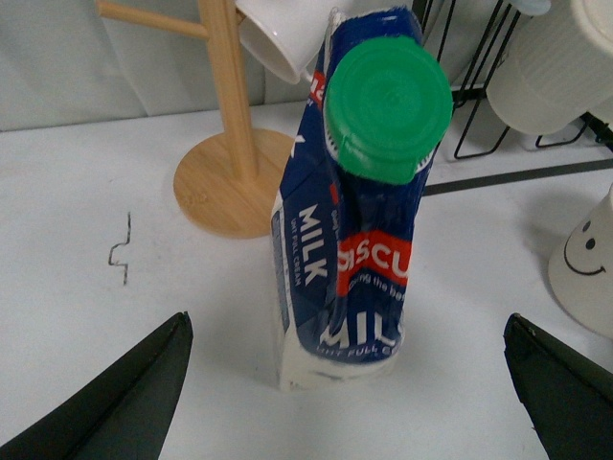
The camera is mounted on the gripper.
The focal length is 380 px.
(1) which one closer to camera, the milk at (369, 241) or the point at (222, 368)?
Solution: milk at (369, 241)
(2) Range to the point at (435, 371), in cm? Number only.
Solution: 24.9
(3) Kindly provide the distance between the milk at (369, 241) and the point at (288, 103). Report lengths in cm. Number only.
Solution: 33.9
